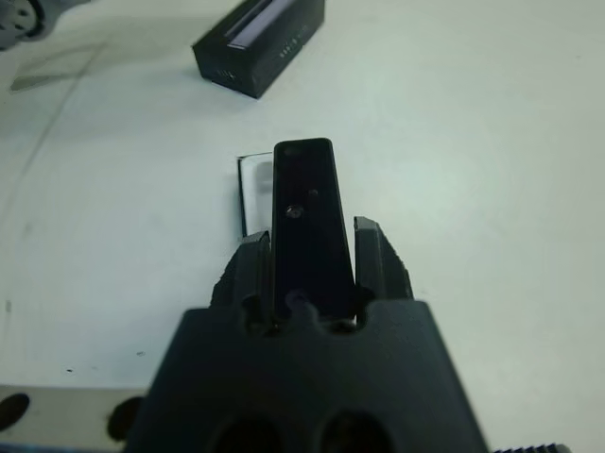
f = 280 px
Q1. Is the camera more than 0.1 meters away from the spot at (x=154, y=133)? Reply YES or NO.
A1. YES

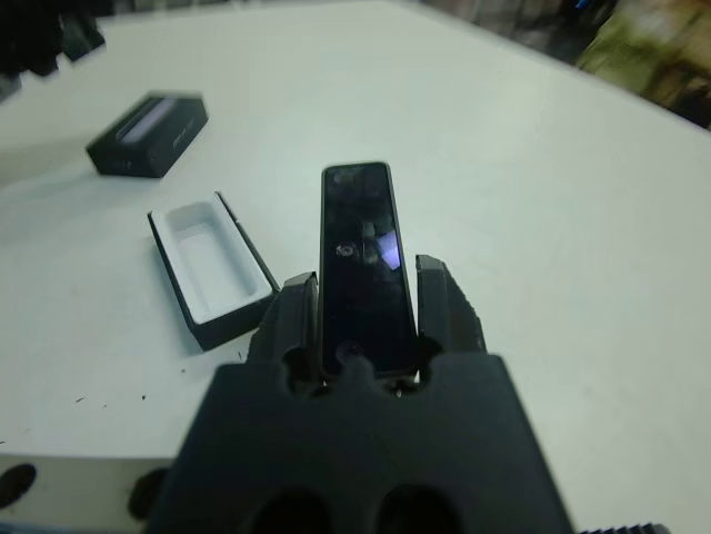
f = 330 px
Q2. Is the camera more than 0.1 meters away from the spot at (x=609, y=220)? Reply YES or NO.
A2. YES

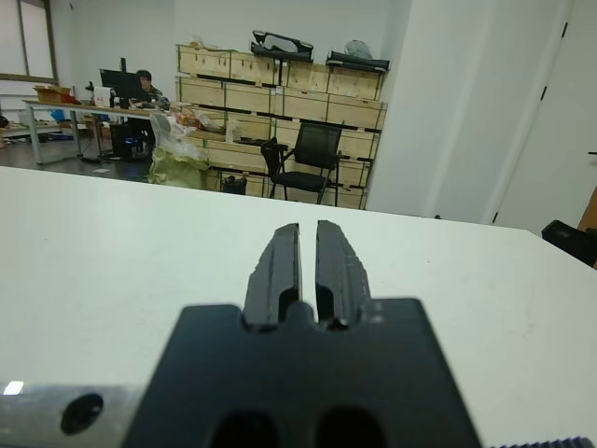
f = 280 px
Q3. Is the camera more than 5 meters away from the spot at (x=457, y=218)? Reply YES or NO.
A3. NO

